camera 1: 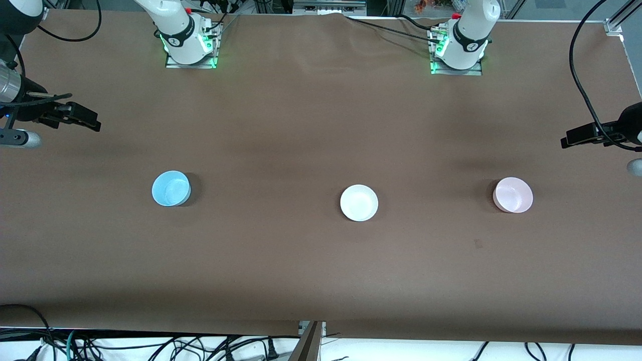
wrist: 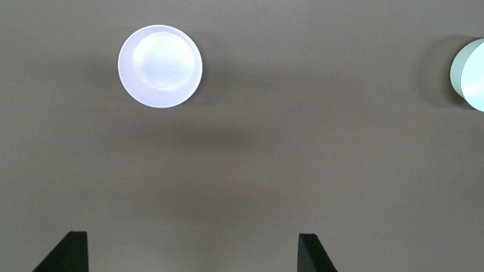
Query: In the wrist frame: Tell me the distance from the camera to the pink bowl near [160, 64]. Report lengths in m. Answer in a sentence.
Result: It's 0.55 m away.
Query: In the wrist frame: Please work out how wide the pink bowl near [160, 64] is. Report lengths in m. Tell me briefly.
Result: Approximately 0.12 m.
